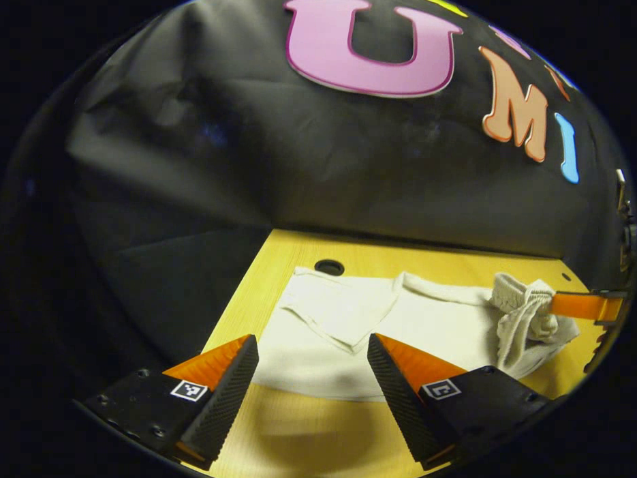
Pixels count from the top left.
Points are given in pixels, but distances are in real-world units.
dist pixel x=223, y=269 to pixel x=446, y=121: 576 millimeters
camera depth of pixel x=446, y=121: 287 millimeters
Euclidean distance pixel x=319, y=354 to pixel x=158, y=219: 398 millimeters
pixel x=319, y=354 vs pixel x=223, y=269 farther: pixel x=223, y=269
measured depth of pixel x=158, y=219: 349 millimeters
